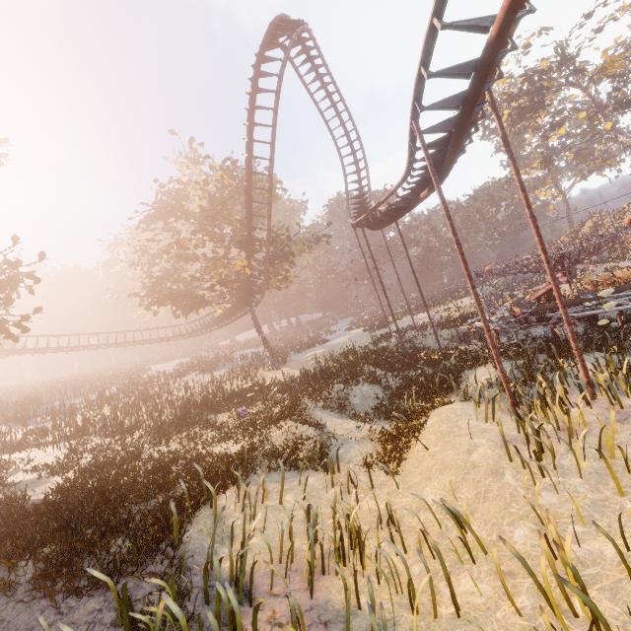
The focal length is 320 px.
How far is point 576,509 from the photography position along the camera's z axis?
5.43 m

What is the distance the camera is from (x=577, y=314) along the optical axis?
15500 mm

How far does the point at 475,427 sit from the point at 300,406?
26.4 ft

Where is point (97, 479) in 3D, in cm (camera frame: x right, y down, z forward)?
(-724, 544, 1045)

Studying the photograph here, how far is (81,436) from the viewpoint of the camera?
17.5 meters

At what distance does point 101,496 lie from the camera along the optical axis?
9539 mm

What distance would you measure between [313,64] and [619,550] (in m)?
30.6

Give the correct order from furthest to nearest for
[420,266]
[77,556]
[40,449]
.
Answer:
[420,266] → [40,449] → [77,556]

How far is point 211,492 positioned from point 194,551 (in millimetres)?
1679

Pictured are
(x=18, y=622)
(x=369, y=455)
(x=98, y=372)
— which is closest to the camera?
(x=18, y=622)

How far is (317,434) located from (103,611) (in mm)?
7939

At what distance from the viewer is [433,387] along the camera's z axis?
49.5 ft

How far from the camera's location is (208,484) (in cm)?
743

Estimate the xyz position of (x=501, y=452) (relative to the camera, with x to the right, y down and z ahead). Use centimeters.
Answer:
(440, 323, 747)

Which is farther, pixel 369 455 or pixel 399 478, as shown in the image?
pixel 369 455

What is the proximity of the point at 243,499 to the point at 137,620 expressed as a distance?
11.0 feet

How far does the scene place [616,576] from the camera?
4164mm

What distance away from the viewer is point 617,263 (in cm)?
3064

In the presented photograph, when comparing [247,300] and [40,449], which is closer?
[40,449]

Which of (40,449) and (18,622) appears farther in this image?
(40,449)

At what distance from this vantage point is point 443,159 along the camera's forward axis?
35.8 feet

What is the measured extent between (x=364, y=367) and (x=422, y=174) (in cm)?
1074

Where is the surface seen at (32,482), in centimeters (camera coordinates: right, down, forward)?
(-1085, 640, 1208)
